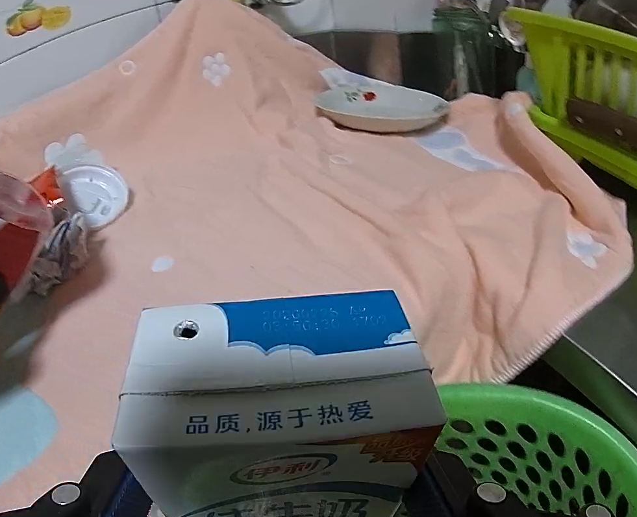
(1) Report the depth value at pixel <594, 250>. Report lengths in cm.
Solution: approximately 26 centimetres
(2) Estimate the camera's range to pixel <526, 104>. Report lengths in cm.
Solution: approximately 39 centimetres
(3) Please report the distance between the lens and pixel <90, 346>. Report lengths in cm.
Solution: approximately 23 centimetres
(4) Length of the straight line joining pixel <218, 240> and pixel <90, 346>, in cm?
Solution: approximately 13 centimetres
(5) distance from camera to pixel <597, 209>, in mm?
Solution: approximately 277 millimetres
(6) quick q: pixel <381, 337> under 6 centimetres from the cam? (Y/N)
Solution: N
